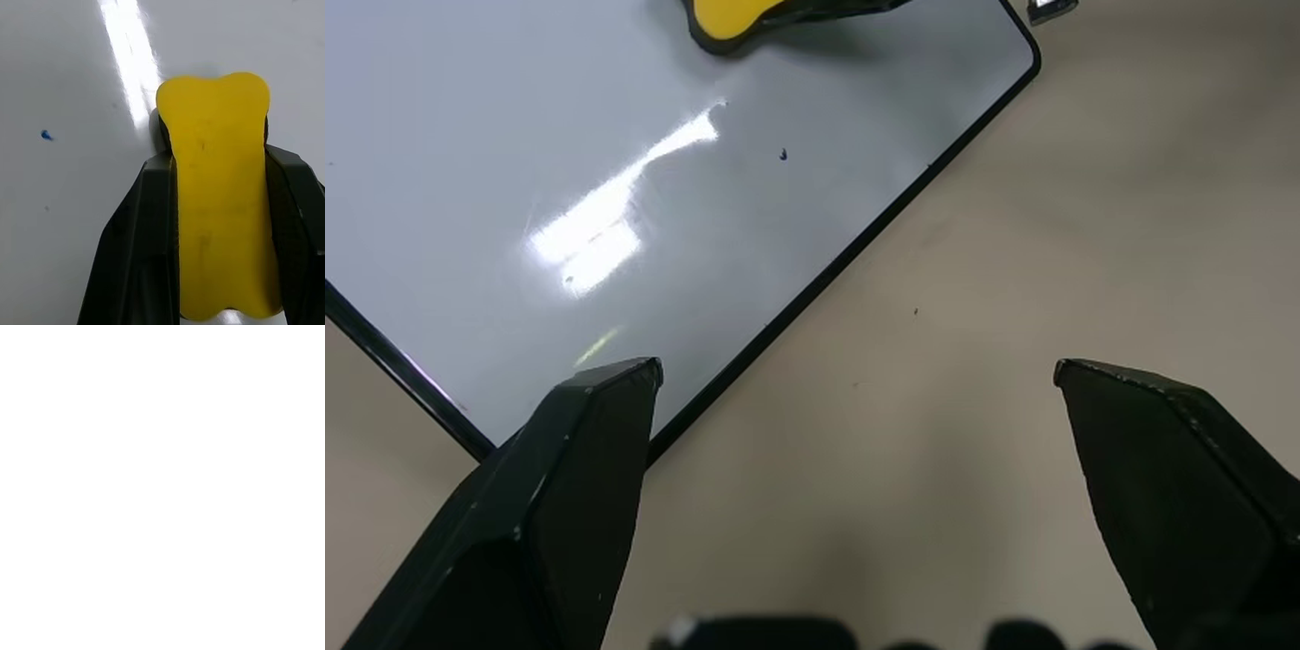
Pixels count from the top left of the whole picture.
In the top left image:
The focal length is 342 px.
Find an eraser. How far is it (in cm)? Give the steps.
Location: (216, 182)
Edge pixels: (212, 78), (224, 309)
Size in pixels = sqrt((224 - 212)**2 + (309 - 78)**2) = 231 px
Physical size ~ 6.1 cm
Distance from the camera = focal length * physical size / size in pixels = 342 * 6.1 / 231 = 9.0 cm
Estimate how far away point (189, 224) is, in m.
0.084
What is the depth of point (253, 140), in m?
0.093
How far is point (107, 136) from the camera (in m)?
0.114
